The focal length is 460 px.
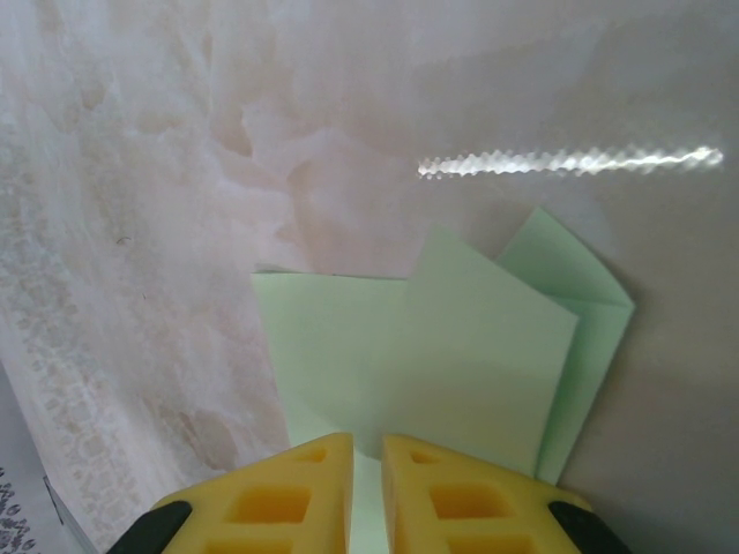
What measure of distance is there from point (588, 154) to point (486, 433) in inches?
1.74

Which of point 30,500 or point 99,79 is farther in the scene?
point 30,500

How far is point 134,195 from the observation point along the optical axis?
137 mm

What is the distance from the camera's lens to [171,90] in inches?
4.18

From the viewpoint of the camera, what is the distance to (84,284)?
199 millimetres

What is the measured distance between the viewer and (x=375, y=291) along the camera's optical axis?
0.264 feet

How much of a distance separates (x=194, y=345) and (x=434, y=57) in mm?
114

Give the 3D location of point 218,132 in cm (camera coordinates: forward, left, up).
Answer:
(9.9, 3.3, 3.3)

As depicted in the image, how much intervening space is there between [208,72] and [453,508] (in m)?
0.096

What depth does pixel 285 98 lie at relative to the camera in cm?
8.2

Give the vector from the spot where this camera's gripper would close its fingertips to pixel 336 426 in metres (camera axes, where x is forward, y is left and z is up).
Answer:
(0.006, 0.008, 0.004)

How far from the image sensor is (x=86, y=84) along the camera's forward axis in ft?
0.446

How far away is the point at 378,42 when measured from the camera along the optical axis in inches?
2.62

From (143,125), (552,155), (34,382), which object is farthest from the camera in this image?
(34,382)

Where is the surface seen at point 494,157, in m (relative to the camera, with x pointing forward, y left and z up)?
(0.060, -0.017, 0.017)

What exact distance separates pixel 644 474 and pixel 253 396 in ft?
0.314

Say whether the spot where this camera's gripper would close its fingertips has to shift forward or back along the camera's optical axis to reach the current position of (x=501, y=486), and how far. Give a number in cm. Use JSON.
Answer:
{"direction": "back", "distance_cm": 2.6}

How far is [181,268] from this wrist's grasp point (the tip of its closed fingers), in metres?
0.077

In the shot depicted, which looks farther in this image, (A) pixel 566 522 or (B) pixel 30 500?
(B) pixel 30 500

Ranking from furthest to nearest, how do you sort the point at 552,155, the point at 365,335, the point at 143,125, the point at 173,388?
the point at 173,388, the point at 143,125, the point at 365,335, the point at 552,155

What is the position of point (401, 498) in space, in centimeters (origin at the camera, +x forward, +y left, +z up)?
(6.5, -0.4, -3.1)

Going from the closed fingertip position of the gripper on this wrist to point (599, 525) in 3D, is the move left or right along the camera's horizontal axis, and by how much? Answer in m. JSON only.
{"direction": "right", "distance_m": 0.029}

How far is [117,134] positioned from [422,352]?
11.4 centimetres

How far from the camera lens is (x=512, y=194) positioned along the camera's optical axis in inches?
2.38

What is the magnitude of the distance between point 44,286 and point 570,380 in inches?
11.24

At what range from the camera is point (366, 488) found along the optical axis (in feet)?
0.324

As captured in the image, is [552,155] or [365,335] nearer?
[552,155]
